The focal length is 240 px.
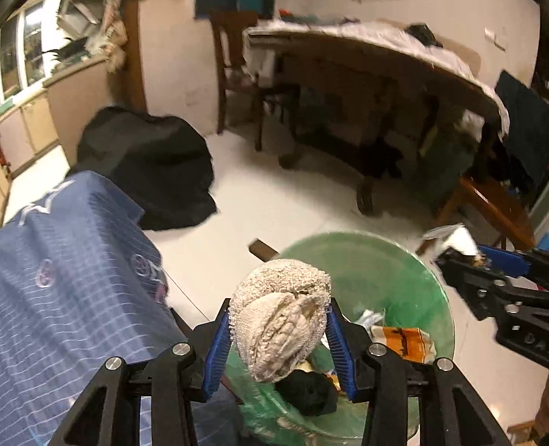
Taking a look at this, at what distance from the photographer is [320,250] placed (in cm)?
29.2

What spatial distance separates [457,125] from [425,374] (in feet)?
4.938

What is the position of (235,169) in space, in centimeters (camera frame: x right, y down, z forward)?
(-21.0, -29.5, 126.0)

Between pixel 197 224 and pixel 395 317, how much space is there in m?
0.843

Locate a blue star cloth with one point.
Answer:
(57, 281)

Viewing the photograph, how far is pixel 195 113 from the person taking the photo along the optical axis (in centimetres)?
139.2

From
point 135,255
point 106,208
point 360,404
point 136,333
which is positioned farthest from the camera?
point 135,255

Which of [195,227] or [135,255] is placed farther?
[195,227]

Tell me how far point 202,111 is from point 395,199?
131.9 centimetres

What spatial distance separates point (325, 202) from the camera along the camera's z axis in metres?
1.083

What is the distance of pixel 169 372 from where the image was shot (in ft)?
0.194

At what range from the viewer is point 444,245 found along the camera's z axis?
0.410 ft

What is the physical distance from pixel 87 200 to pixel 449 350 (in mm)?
502

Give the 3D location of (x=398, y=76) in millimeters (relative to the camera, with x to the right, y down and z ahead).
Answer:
(288, -357, 424)

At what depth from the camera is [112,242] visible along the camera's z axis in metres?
0.242

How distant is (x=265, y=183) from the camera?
1174 mm

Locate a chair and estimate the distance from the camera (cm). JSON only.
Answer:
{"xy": [238, 57], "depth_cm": 130.6}

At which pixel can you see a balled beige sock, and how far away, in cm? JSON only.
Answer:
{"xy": [281, 319], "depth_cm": 8.6}

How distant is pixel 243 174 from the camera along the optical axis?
122.5cm

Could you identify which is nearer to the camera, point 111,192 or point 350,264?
point 350,264

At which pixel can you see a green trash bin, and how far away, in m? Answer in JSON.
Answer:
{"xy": [404, 273], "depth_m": 0.270}

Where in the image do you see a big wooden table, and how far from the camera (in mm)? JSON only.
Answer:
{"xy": [377, 81], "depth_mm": 582}

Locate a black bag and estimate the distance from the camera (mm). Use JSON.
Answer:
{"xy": [146, 173], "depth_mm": 897}
